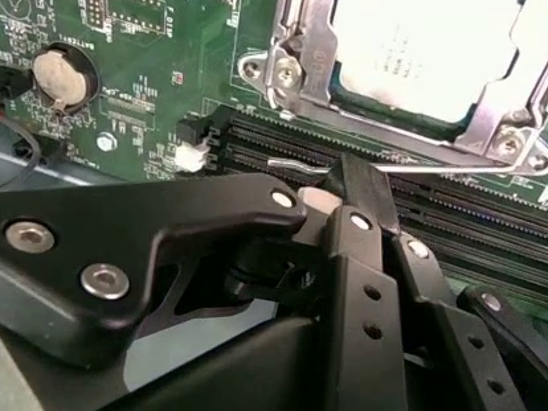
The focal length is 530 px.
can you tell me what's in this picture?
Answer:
a black robotic hand is reaching over a green circuit board with a cpu socket, black memory slots and a coin cell battery.
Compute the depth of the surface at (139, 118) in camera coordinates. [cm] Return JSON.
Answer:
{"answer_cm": 19.7}
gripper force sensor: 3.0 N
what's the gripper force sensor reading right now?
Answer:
3.0 N
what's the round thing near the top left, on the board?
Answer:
a coin cell battery in a black holder
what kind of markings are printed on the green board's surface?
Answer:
small white lettering and outlines
